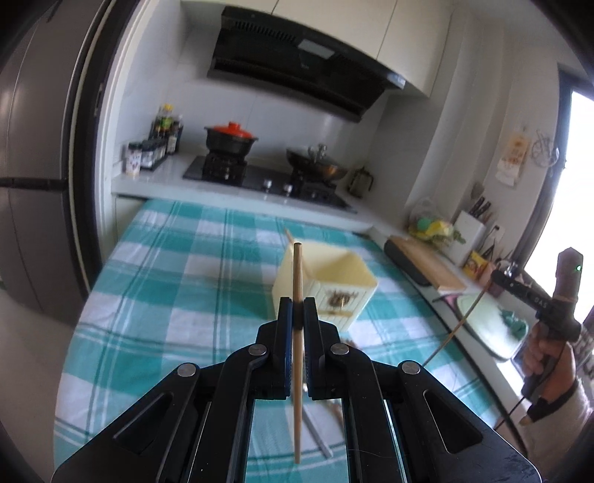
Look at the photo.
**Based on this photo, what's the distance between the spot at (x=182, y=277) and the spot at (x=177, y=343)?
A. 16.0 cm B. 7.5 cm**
A. 16.0 cm

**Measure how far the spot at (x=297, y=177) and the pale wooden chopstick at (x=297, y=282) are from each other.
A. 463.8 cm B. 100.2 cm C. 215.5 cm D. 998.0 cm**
B. 100.2 cm

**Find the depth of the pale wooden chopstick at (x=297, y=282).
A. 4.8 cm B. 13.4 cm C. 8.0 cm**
B. 13.4 cm

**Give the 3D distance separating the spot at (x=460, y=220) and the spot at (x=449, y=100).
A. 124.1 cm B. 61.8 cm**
B. 61.8 cm

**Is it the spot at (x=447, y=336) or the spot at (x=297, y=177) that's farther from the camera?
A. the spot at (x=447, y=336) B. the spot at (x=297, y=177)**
B. the spot at (x=297, y=177)

